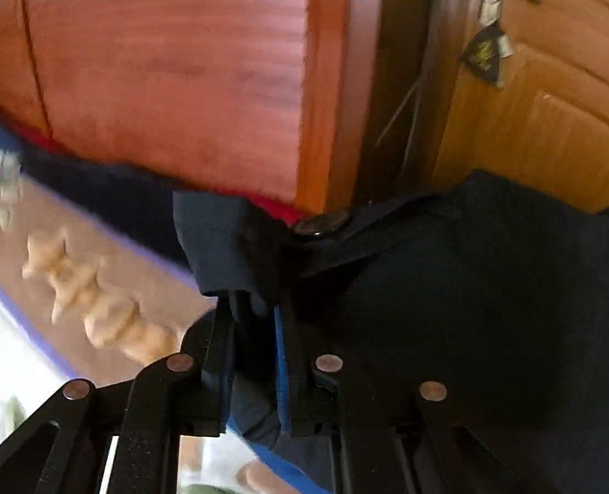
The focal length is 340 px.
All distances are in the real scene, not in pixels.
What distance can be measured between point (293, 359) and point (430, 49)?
0.74m

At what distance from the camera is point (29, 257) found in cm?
27.2

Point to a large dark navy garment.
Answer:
(484,286)

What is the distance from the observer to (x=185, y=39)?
31.2cm

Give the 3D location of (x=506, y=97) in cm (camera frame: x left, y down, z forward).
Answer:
(-45.3, -30.5, 59.0)

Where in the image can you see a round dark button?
[322,224]

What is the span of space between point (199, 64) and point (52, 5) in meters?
0.35

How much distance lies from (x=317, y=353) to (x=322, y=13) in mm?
275

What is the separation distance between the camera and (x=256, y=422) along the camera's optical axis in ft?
0.37

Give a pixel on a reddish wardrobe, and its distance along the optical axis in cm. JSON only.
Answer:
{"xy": [166, 12], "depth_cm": 29.6}

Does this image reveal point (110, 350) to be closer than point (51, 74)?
Yes

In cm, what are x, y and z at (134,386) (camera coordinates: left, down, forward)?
(3.8, 3.3, 6.7)

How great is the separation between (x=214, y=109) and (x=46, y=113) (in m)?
0.48

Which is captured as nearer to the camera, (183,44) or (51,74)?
(183,44)

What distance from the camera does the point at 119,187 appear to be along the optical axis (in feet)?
1.20

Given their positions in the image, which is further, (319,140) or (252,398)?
(319,140)

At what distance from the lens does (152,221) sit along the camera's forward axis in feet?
1.08

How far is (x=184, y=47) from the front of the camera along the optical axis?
1.046ft

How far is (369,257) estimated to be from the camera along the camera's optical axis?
0.14 metres

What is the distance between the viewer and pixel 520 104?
0.58 meters
